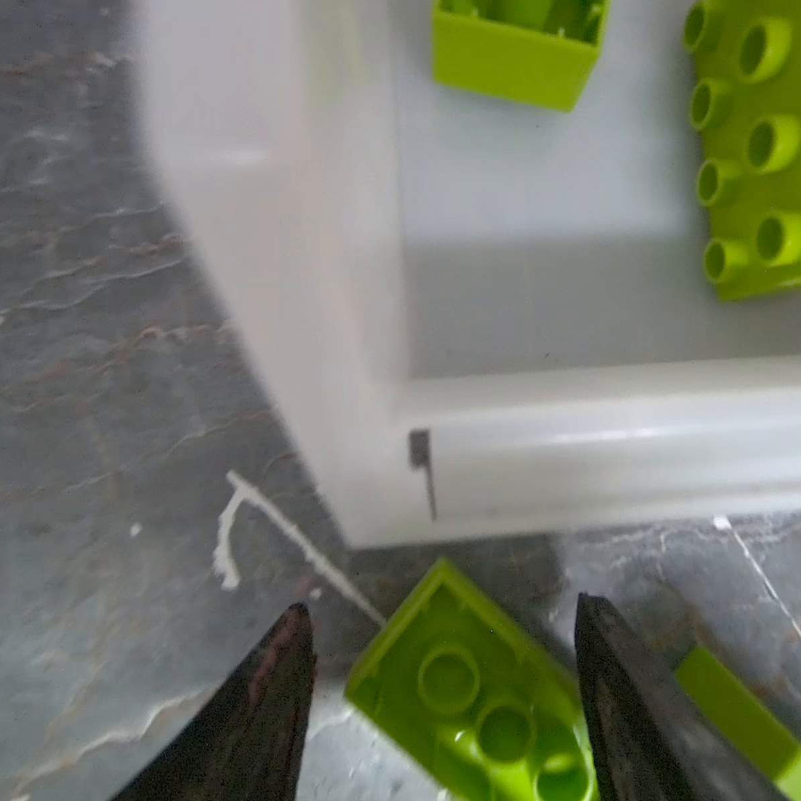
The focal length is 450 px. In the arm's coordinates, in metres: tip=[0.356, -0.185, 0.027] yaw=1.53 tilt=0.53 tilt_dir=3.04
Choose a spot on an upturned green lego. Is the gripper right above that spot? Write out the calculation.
Upturned green lego: at (474, 692)
Going straight down, the gripper lands at: (445, 639)
Offset right in the image ≈ 0.005 m
Offset up in the image ≈ -0.010 m
Image right, in the arm's axes = (cos(yaw), sin(yaw)) = (cos(1.53), sin(1.53)) = (0.041, 0.999)
Image up, in the arm's axes = (-sin(yaw), cos(yaw)) = (-0.999, 0.041)
Move = offset right * image right + offset up * image up = 0.005 * (0.041, 0.999) + (-0.010) * (-0.999, 0.041) = (0.010, 0.005) m
New position = tip + move = (0.356, -0.185) + (0.010, 0.005) = (0.366, -0.180) m
Distance to move = sqrt(0.010^2 + 0.005^2) = 0.011 m
Lined up (within 0.02 m)? 0.011 < 0.02, so yes
